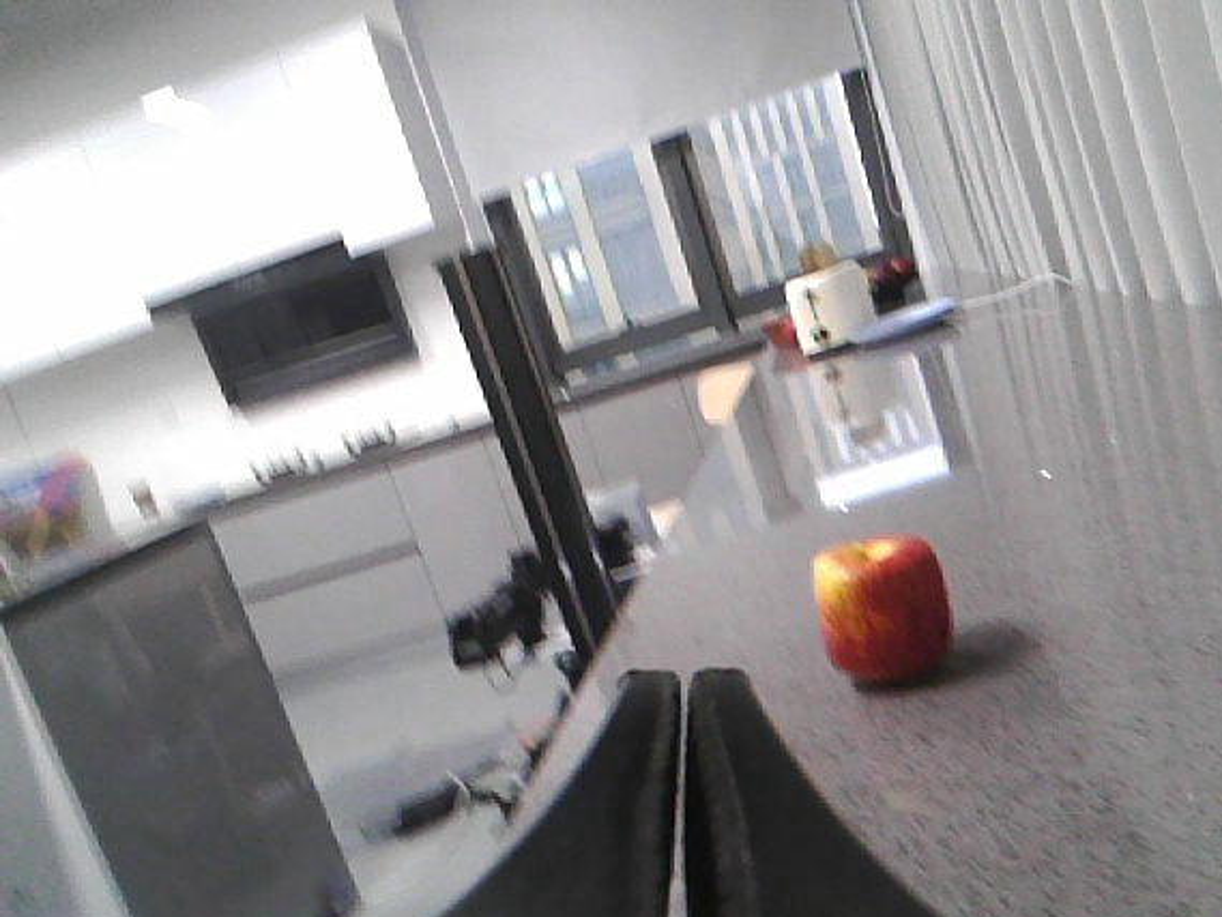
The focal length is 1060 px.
object width the apple located at (881, 589) - 6.1 cm
